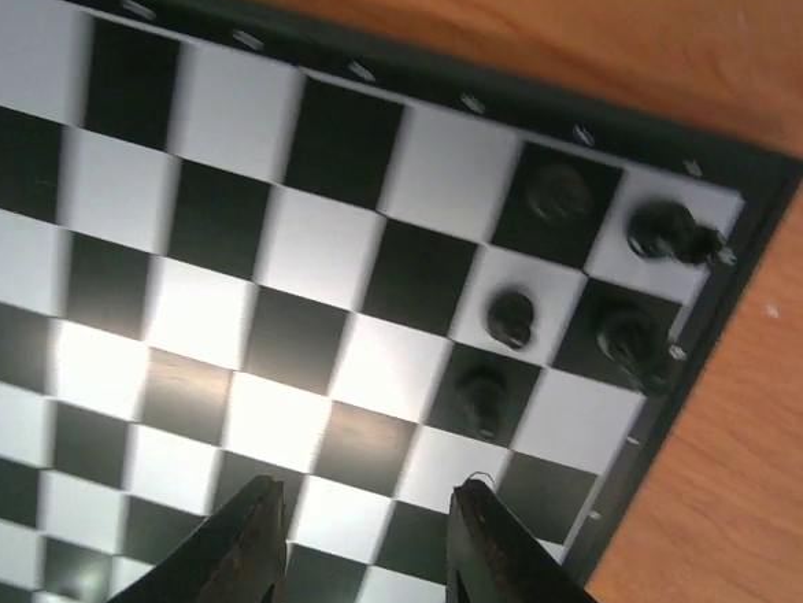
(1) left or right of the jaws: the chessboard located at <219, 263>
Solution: left
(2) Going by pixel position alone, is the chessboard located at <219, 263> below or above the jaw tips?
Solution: above
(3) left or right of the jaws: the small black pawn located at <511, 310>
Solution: right
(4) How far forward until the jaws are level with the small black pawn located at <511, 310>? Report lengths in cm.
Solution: 6.9 cm
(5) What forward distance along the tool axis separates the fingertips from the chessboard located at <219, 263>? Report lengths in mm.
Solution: 88 mm
